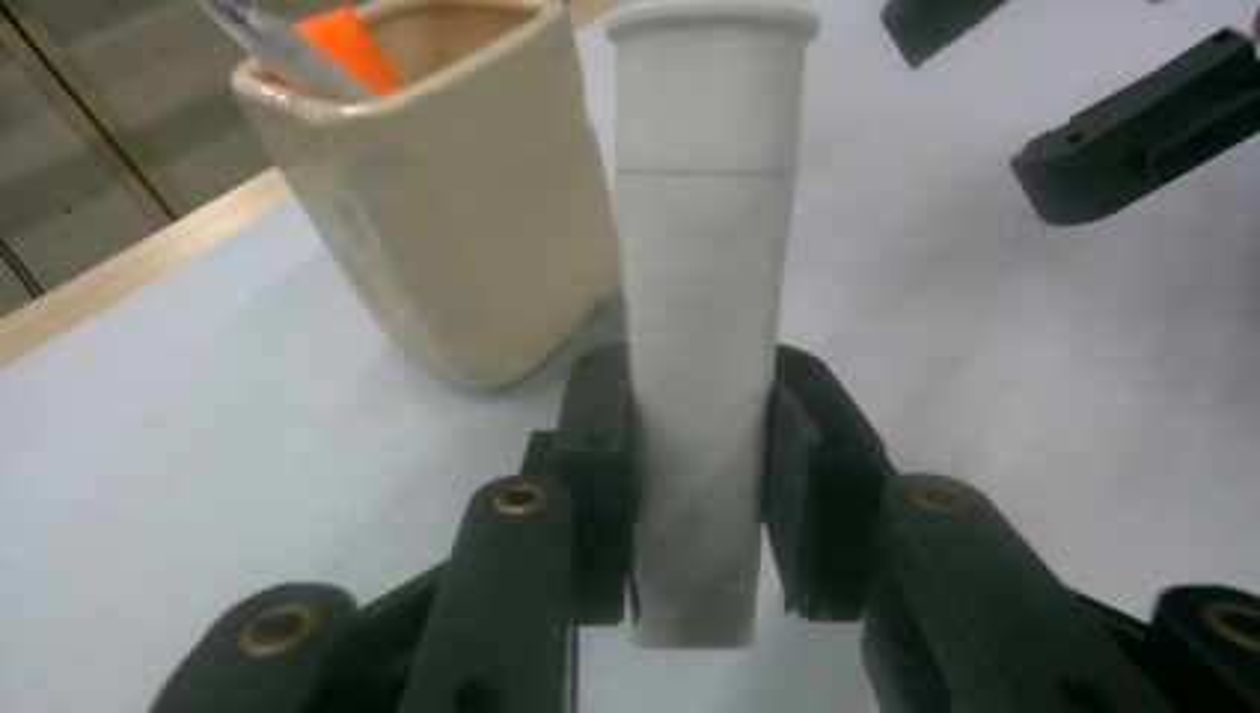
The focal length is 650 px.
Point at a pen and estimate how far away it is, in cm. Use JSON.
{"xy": [257, 28], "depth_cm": 14.9}
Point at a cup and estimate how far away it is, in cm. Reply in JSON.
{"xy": [444, 173], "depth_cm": 16.6}
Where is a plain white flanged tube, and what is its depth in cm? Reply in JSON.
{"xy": [711, 54], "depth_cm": 7.9}
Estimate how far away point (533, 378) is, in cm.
23.4
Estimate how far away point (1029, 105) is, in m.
0.305
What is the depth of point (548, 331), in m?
0.224
